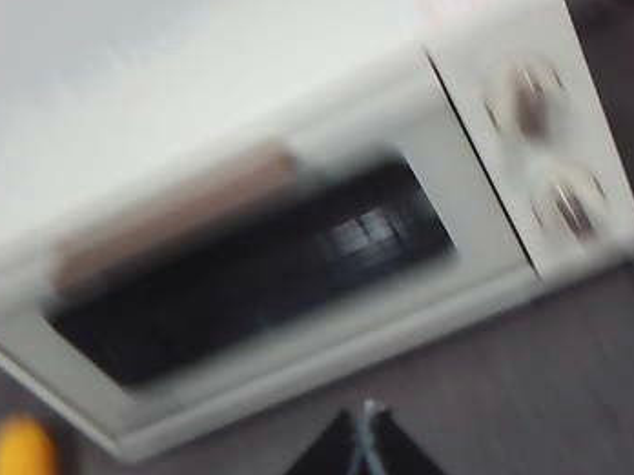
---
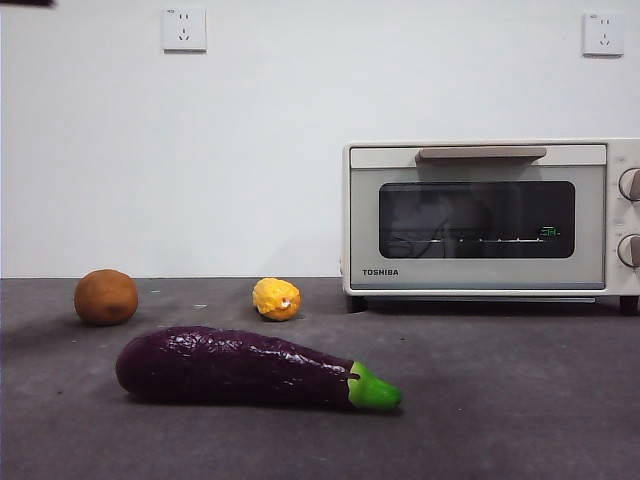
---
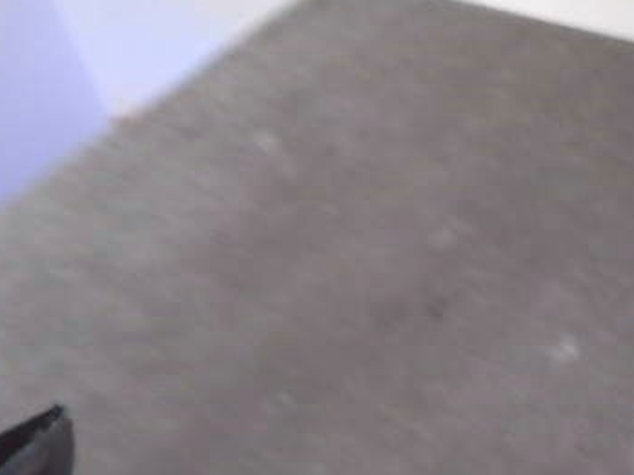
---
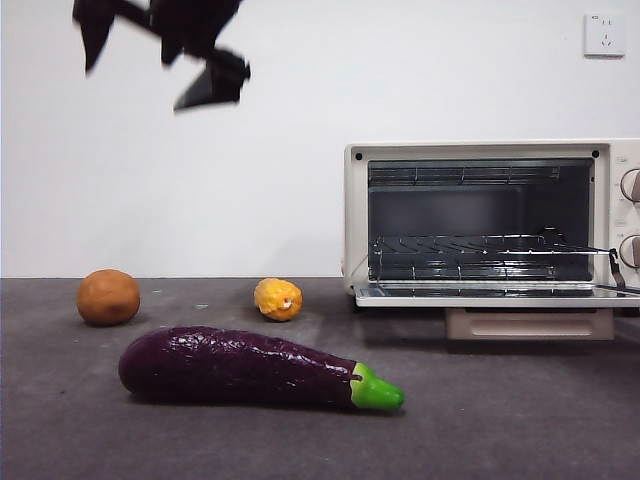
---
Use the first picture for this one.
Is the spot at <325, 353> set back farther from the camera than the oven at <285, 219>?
Yes.
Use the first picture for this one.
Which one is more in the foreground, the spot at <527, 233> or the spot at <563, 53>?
The spot at <563, 53>.
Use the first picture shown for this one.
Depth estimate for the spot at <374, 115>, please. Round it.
39cm.
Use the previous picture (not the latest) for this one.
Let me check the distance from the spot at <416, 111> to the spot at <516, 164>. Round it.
10cm.
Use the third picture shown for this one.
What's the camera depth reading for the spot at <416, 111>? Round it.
61cm.
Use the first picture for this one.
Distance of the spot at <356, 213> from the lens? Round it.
43cm.
